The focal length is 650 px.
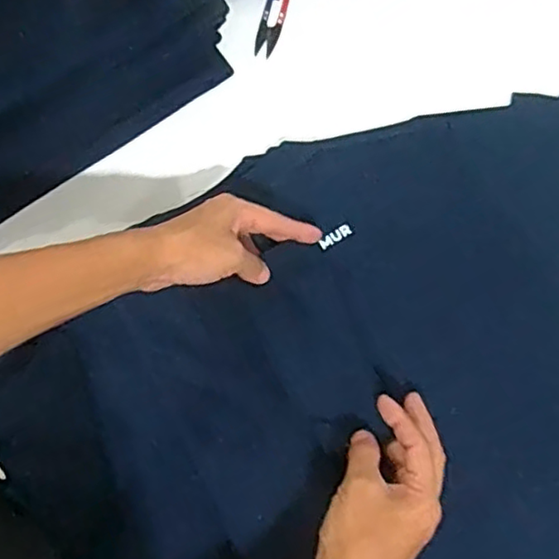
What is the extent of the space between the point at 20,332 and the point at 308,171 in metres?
0.300

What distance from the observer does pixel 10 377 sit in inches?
22.79

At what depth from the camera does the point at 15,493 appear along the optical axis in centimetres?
55.6

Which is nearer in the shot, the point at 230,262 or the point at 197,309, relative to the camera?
the point at 230,262

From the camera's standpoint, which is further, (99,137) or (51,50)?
(99,137)

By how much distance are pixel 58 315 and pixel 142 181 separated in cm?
20.4

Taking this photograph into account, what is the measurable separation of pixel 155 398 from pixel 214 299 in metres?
0.103

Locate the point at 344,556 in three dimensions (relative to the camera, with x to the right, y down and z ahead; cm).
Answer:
(4.4, 18.5, 46.7)

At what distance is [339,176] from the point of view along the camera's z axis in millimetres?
618

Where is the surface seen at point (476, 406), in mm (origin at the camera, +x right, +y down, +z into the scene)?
(184, 116, 634)

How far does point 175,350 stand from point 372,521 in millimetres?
230

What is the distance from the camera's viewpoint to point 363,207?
2.014 feet

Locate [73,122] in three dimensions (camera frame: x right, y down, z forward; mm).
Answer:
(-197, -150, 606)

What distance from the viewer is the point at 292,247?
2.016 ft

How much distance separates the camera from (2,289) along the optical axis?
0.429 meters

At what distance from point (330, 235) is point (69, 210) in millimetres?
253

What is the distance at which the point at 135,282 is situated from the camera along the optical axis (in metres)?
0.494

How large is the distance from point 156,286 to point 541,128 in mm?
395

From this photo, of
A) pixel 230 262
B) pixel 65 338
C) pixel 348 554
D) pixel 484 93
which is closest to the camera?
pixel 348 554

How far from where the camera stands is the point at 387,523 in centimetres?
47.6

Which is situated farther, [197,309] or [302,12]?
[302,12]

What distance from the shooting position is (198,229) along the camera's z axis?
1.664 feet

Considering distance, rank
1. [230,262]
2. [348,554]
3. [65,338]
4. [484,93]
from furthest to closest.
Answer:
[484,93]
[65,338]
[230,262]
[348,554]
